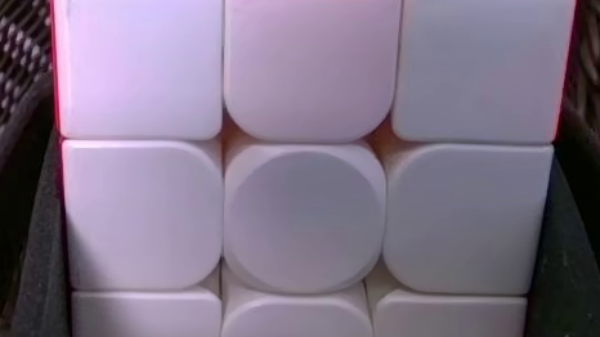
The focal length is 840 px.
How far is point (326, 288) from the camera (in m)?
0.11
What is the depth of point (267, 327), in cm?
10.8
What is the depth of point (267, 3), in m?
0.10
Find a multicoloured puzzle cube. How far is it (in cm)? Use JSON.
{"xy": [309, 68], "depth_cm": 9.7}
